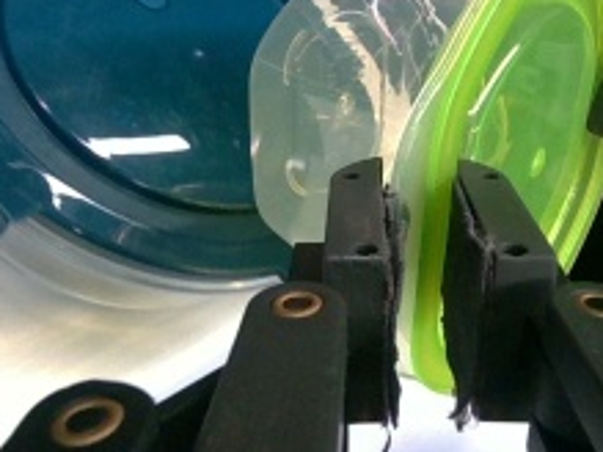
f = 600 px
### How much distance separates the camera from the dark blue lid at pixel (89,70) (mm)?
167 mm

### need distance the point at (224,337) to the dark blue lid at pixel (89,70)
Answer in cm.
11.2 cm

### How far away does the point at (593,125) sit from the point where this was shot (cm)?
16.3 cm

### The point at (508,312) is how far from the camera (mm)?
75 mm

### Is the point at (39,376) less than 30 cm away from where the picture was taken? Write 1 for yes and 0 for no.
1

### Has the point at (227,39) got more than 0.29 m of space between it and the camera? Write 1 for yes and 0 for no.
0

